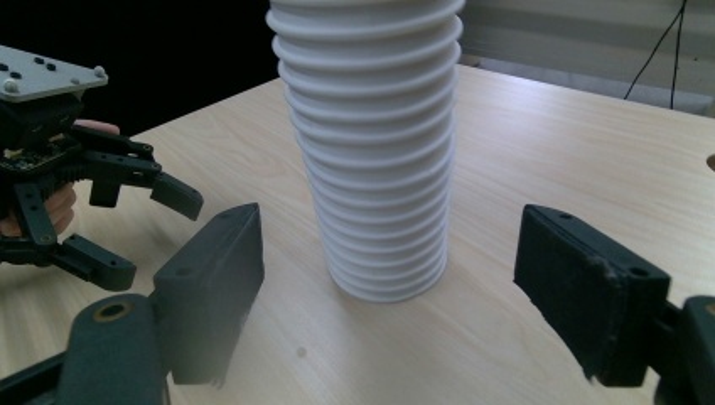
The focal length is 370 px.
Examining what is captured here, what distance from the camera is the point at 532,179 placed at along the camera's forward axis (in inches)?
12.65

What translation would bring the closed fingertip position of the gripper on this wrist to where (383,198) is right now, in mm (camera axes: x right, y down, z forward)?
(5, -11, 74)

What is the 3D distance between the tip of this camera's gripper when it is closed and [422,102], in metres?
0.072

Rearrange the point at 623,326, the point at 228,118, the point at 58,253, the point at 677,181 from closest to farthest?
the point at 623,326, the point at 58,253, the point at 677,181, the point at 228,118

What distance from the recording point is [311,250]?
0.928 ft

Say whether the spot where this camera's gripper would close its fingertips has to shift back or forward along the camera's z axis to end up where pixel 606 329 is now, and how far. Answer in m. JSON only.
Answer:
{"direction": "back", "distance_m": 0.043}

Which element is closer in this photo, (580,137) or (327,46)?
(327,46)

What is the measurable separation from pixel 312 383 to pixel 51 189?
207 millimetres

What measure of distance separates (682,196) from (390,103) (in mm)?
278

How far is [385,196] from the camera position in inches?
7.30

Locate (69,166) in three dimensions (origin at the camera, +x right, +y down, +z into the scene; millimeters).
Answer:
(-193, -25, 245)

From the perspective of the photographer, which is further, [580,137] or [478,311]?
[580,137]

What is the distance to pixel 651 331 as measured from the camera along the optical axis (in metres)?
0.067

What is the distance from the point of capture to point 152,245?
1.012ft

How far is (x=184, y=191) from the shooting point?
27.6 cm

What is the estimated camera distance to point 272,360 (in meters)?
0.216

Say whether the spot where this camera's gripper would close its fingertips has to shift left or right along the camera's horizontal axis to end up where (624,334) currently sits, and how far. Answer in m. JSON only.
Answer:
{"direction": "right", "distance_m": 0.041}

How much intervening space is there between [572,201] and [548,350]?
14.1 centimetres

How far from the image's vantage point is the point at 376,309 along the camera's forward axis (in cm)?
23.6

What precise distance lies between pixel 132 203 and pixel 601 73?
5.219 feet

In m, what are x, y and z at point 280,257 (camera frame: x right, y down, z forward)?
(-0.058, 0.041, 0.281)

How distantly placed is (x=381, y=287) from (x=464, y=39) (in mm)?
1739

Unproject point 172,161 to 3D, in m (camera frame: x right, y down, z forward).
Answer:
(-0.210, -0.048, 0.417)

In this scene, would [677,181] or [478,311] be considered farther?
[677,181]

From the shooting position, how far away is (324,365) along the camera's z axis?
0.210m

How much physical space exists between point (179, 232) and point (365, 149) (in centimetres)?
22.3

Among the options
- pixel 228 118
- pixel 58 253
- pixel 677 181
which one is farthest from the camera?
pixel 228 118
